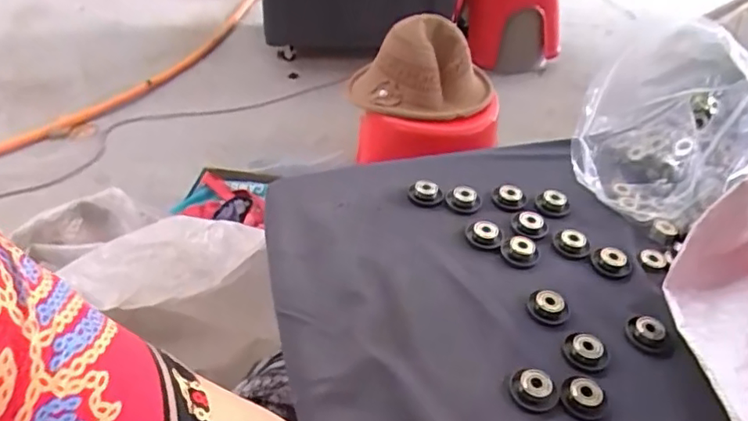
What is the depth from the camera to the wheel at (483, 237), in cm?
52.8
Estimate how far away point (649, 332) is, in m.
0.452
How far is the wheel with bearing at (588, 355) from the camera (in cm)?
44.0
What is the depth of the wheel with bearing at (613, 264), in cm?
51.3
